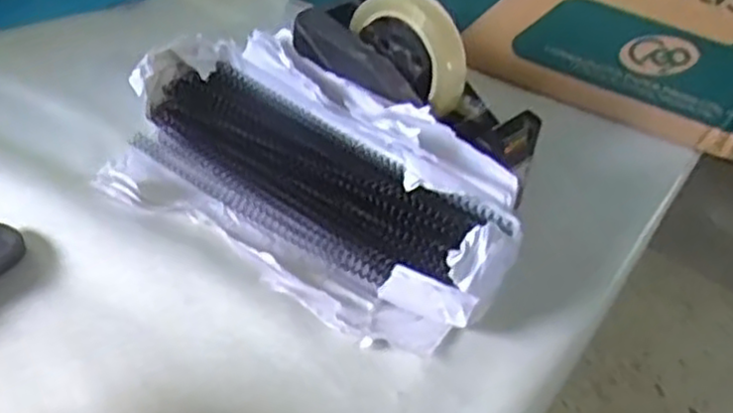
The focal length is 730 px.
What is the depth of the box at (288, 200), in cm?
52.3
